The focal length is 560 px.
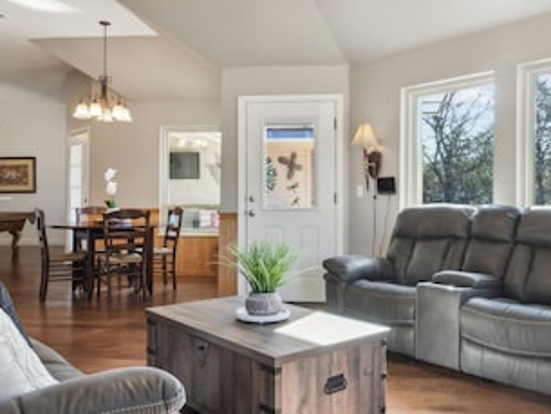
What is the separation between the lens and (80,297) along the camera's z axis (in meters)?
5.80

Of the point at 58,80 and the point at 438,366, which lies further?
the point at 58,80

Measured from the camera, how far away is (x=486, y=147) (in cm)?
442

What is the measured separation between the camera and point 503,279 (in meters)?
3.58

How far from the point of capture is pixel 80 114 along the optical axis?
19.7ft

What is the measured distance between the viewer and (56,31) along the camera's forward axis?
5.94 meters

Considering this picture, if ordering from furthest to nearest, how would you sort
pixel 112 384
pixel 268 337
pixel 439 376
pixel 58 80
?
pixel 58 80, pixel 439 376, pixel 268 337, pixel 112 384

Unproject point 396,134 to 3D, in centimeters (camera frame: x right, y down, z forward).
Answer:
(111, -66, 501)

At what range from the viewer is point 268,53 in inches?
209

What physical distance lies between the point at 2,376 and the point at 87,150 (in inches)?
287

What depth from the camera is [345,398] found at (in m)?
2.47

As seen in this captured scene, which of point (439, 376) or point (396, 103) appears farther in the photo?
point (396, 103)

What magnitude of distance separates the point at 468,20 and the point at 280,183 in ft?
7.46

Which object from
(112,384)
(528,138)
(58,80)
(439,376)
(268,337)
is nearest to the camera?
(112,384)

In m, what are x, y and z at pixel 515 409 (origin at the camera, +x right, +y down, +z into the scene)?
(1.24, 1.04, 2.81)

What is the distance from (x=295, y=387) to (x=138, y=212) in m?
4.11

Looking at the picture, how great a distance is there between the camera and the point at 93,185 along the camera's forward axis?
319 inches

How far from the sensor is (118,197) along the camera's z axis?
25.9ft

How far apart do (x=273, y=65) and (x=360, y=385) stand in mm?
3729

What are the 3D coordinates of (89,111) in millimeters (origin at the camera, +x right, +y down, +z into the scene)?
(-1977, -1025, 6009)

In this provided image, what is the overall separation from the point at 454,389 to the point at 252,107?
3370 mm

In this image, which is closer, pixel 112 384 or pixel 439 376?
pixel 112 384

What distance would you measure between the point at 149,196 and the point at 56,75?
238cm
